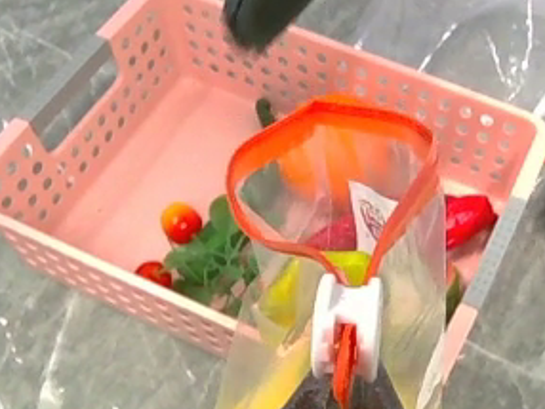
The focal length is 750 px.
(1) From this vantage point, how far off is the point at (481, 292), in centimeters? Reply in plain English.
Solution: The distance from the camera to the point at (481, 292) is 38 centimeters.
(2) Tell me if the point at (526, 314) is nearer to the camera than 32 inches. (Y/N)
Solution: Y
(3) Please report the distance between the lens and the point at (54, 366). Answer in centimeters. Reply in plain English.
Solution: The point at (54, 366) is at a depth of 47 centimeters.
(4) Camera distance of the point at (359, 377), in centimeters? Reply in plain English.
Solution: Looking through the camera, the point at (359, 377) is about 12 centimeters away.
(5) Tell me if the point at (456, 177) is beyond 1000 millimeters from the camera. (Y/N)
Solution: N
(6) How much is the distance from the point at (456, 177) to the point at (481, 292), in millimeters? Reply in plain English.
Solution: distance from the point at (456, 177) to the point at (481, 292) is roughly 152 millimeters
